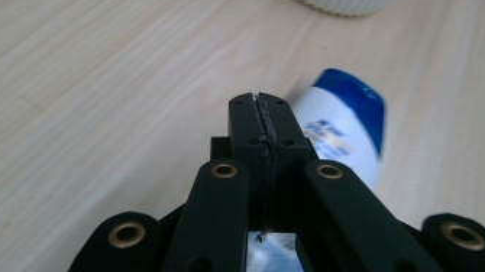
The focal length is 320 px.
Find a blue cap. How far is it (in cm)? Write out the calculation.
Location: (362, 99)
Endpoints: (328, 70), (383, 130)
Apparent size = sqrt((383 - 328)^2 + (130 - 70)^2) = 81 px
Real size ≈ 4.4 cm
Depth = focal length * real size / apparent size = 320 * 4.4 / 81 = 17.4 cm
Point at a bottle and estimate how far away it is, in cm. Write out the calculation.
Location: (338, 109)
Endpoints: (301, 96), (381, 143)
Apparent size = sqrt((381 - 301)^2 + (143 - 96)^2) = 93 px
Real size ≈ 4.7 cm
Depth = focal length * real size / apparent size = 320 * 4.7 / 93 = 16.2 cm
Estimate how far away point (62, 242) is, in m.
0.144
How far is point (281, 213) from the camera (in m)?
0.080
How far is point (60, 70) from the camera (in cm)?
19.0
